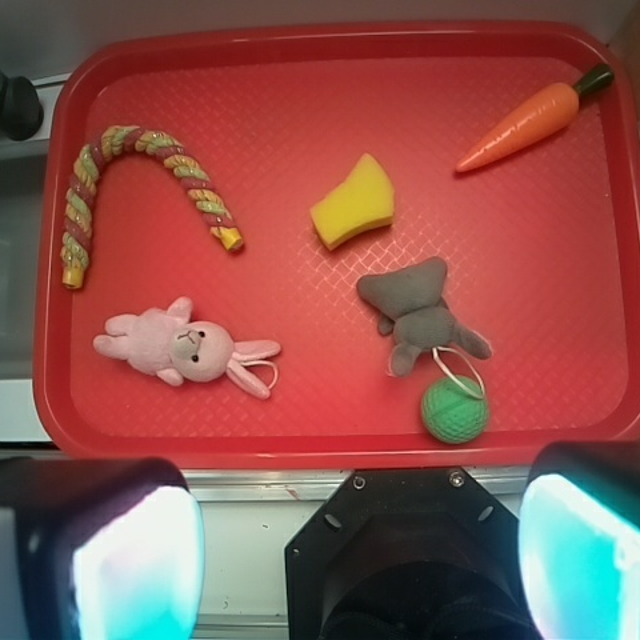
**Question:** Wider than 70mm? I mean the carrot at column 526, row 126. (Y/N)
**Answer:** N

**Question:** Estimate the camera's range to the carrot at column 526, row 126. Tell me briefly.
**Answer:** Around 300mm.

